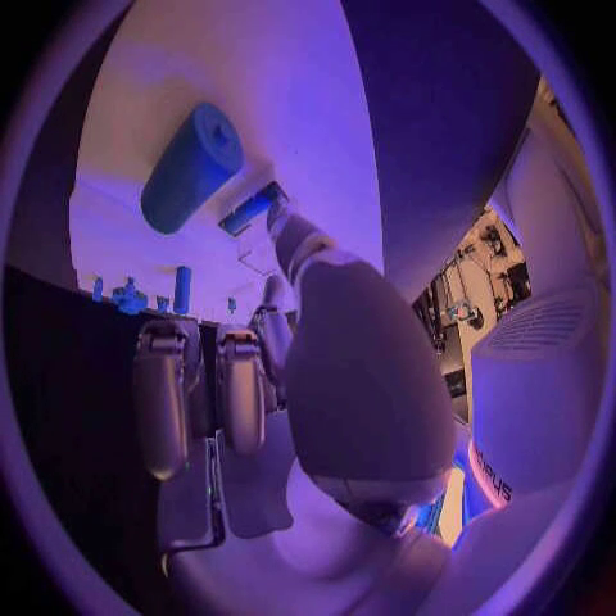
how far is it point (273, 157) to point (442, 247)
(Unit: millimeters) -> Around 286 mm.
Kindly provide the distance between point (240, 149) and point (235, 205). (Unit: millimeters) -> I get 46 mm.
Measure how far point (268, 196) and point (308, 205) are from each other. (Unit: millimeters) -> ~39 mm
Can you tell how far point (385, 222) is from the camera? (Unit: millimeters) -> 167 mm.
